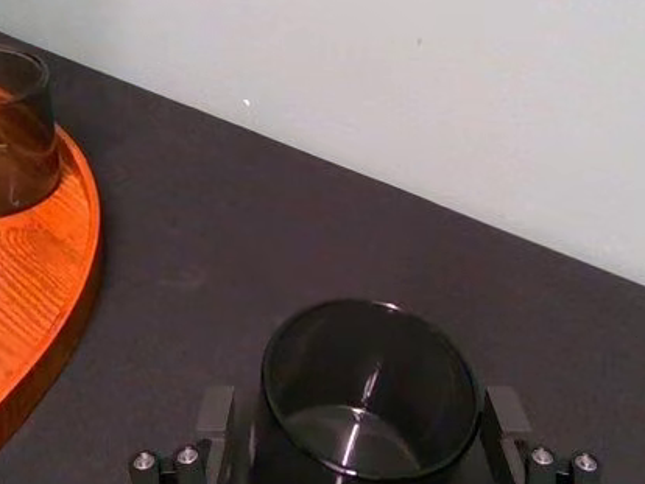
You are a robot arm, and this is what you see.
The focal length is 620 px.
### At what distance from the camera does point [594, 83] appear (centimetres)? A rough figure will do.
30 cm.

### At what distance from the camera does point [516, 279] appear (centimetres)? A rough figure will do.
32 cm.

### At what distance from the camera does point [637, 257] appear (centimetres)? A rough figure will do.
34 cm.

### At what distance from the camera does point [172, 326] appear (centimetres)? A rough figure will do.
27 cm.

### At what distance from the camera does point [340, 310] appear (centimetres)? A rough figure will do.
22 cm.

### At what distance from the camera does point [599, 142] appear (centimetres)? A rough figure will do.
31 cm.

